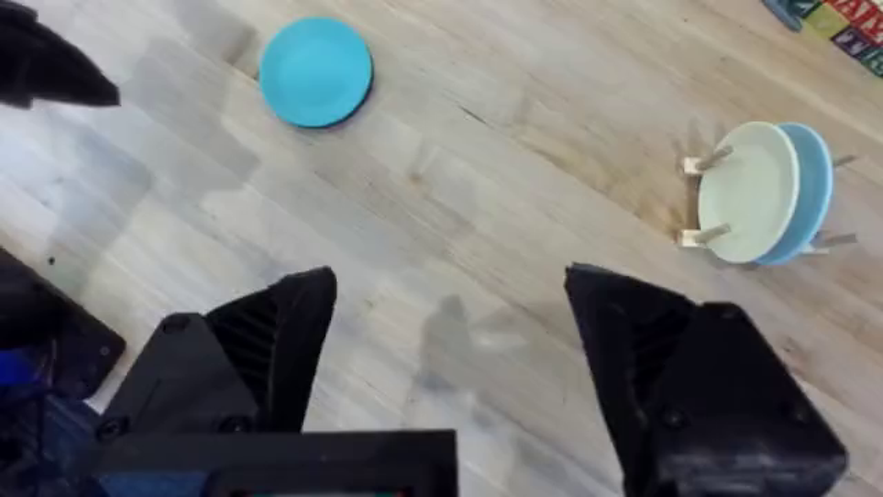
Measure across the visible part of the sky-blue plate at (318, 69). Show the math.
True size ≈ 11.5 cm
Edge pixels: (260, 72), (371, 72)
Apparent size = 371 − 260 = 111 px
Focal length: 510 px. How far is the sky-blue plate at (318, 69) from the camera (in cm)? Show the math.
Distance from the camera = focal length × true size ÷ apparent size = 510 × 11.5 ÷ 111 = 52.8 cm
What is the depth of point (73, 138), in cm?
52.7
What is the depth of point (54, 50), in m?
0.29
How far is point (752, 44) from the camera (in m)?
0.49
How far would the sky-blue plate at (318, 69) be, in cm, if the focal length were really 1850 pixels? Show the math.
Distance from the camera = focal length × true size ÷ apparent size = 1850 × 11.5 ÷ 111 = 191.7 cm
